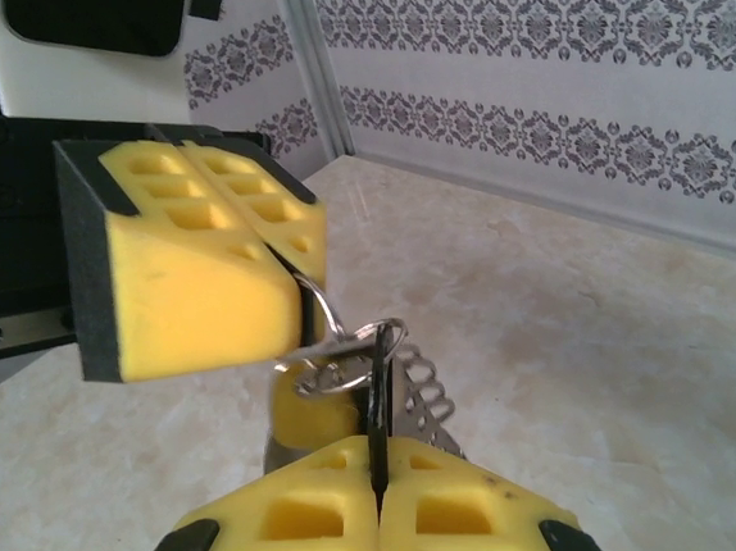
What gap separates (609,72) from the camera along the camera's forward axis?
512 mm

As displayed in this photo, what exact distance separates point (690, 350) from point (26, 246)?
18.75 inches

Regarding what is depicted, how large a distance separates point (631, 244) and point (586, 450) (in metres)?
0.259

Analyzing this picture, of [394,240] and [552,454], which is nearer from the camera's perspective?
[552,454]

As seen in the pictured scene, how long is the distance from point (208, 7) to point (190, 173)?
0.209 feet

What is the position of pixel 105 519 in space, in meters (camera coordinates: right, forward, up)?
(-0.229, 0.441, -0.213)

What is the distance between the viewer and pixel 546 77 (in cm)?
56.6

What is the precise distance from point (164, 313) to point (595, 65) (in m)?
0.553

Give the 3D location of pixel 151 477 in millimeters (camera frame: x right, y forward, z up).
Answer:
(-198, 463, -185)

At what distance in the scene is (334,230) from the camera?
70.5 centimetres

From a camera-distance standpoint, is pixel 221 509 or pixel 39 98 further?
pixel 39 98

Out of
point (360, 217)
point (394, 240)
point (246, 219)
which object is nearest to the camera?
point (246, 219)

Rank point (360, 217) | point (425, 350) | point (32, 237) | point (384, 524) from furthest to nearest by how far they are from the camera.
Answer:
point (360, 217) → point (425, 350) → point (32, 237) → point (384, 524)

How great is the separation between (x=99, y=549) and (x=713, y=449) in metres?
0.491

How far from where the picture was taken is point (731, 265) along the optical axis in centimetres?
48.2

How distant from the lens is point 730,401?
1.259 feet

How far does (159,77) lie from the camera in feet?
0.511

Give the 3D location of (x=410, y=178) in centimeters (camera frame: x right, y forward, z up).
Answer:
(6.5, 76.1, 14.6)

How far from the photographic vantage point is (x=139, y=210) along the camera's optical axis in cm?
9.8

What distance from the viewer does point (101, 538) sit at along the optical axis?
16.85 inches

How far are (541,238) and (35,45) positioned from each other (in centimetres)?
53.7

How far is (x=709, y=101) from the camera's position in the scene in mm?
460
